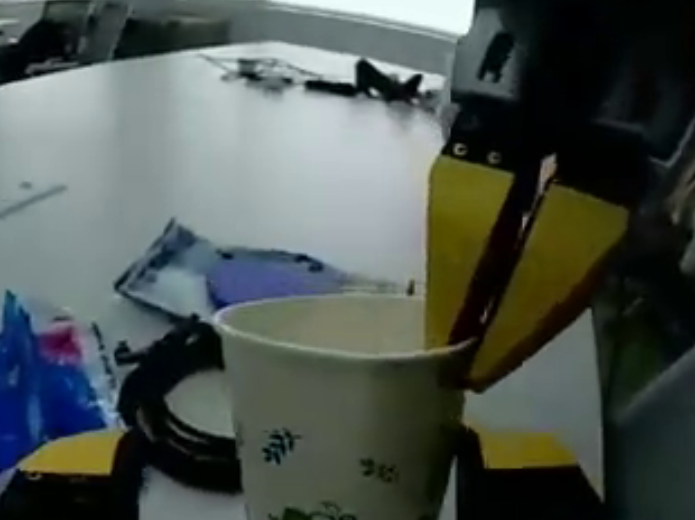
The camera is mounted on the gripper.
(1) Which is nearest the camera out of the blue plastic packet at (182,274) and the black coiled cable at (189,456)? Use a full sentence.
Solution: Of the two, the blue plastic packet at (182,274) and the black coiled cable at (189,456), the one nearest the camera is the black coiled cable.
